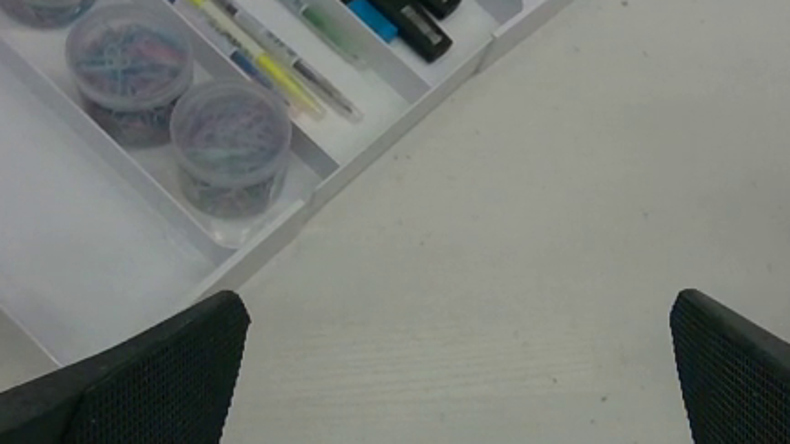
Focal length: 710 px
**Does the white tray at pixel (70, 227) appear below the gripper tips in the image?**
no

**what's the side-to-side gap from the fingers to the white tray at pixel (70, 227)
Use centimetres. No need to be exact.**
left by 21 centimetres

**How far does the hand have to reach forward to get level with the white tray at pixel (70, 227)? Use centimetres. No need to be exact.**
~17 centimetres

